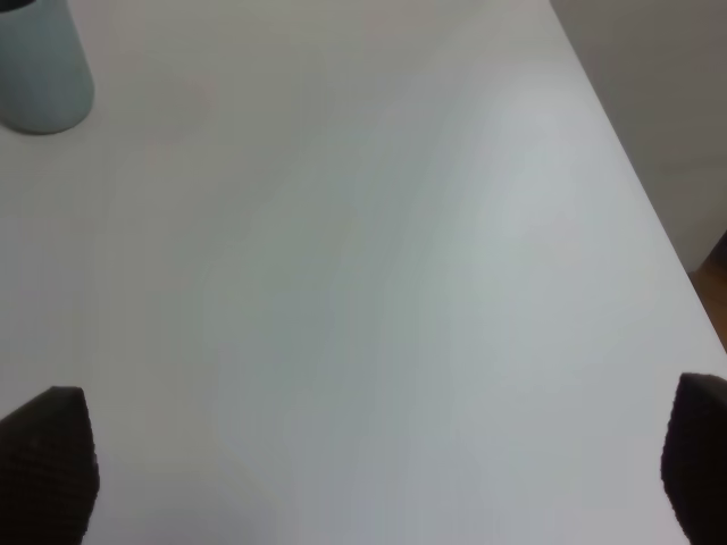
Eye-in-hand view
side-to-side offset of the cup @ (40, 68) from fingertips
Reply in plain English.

Measured sideways from the fingers, the position of the cup @ (40, 68) is 18.6 centimeters left.

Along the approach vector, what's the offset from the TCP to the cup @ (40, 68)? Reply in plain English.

Ignoring sideways offset, the cup @ (40, 68) is ahead of the fingertips along the approach axis by 31.0 centimeters.

